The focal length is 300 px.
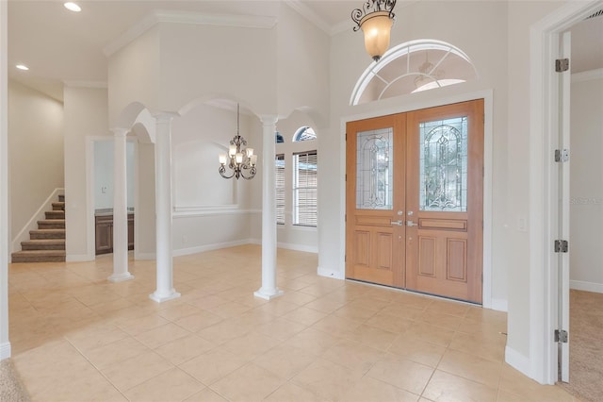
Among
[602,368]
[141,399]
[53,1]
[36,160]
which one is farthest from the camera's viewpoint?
[36,160]

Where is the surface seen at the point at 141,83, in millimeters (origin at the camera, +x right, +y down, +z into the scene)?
(-2191, -1610, 4098)

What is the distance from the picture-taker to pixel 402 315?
3.40 metres

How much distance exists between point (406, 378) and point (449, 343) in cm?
80

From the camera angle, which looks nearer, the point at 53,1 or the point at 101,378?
the point at 101,378

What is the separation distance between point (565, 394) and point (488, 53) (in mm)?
3405

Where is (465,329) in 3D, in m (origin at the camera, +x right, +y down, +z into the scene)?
(1.67, 1.31, 3.04)

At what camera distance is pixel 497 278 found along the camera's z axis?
3.53 metres

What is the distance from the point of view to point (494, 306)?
354cm

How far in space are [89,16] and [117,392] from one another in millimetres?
4306

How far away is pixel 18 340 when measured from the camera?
2.84 meters

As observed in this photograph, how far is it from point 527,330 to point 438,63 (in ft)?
10.9

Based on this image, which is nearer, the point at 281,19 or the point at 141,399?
the point at 141,399

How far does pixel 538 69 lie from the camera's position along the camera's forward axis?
2186mm

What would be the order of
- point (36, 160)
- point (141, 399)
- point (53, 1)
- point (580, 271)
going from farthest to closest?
1. point (36, 160)
2. point (580, 271)
3. point (53, 1)
4. point (141, 399)

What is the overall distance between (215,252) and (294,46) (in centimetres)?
488

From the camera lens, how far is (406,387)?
213 cm

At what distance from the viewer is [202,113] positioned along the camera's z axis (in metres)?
7.30

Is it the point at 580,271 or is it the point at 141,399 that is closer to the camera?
the point at 141,399

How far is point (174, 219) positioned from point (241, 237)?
2.05 meters

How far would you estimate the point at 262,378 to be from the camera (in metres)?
2.23

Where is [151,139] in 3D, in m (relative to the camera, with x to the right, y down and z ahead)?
(-3.11, -1.28, 6.18)

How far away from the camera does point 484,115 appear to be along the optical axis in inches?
139
